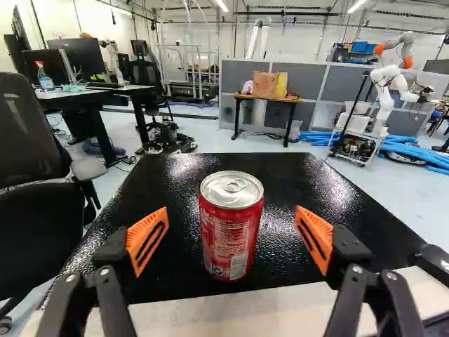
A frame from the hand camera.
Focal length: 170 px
The red drink can measures 5.4 cm across.
End to end, the red drink can spans about 11.4 cm.
The distance of the red drink can from the light strip is about 7.3 cm.
Relative to the camera, the light strip sits at a depth of 15.0 cm.
